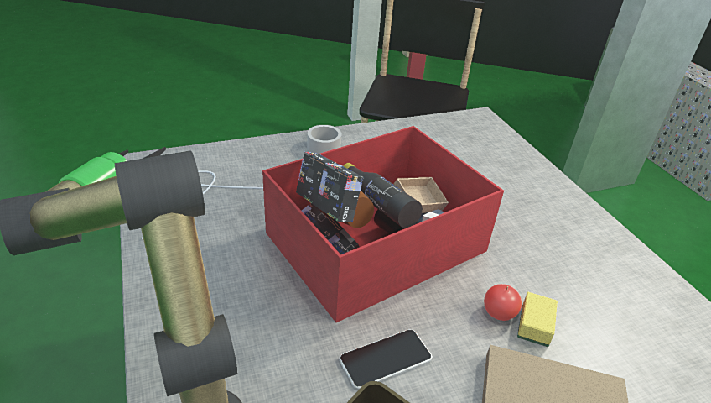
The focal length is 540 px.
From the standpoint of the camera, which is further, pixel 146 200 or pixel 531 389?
pixel 531 389

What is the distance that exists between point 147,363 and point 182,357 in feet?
0.980

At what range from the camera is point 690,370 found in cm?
98.1

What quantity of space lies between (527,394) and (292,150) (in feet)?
2.911

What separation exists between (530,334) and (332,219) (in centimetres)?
45.4

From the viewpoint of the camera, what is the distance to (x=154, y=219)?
64.7 cm

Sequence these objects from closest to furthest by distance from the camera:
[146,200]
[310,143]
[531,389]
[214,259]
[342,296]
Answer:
1. [146,200]
2. [531,389]
3. [342,296]
4. [214,259]
5. [310,143]

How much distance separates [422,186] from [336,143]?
1.087 feet

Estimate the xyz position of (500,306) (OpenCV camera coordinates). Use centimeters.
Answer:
(27.2, 19.8, 101.1)

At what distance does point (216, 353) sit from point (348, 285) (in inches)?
13.15

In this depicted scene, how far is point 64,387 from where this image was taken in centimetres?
166.5

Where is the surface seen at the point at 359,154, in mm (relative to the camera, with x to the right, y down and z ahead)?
(9, -109, 1236)

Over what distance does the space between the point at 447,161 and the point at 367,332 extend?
441mm

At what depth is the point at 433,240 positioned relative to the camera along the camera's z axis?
105.4cm

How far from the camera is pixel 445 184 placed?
1251 mm

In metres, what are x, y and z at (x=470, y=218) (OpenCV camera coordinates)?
(0.234, 0.035, 1.089)

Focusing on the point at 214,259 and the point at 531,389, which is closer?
the point at 531,389

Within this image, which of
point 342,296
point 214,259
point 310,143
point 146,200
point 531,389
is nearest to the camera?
point 146,200

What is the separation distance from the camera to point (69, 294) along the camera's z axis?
6.434ft

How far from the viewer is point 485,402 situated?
86.7 centimetres

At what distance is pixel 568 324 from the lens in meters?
1.051

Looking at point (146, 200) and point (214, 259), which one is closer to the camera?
point (146, 200)

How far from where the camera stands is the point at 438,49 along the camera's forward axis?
2.414 meters
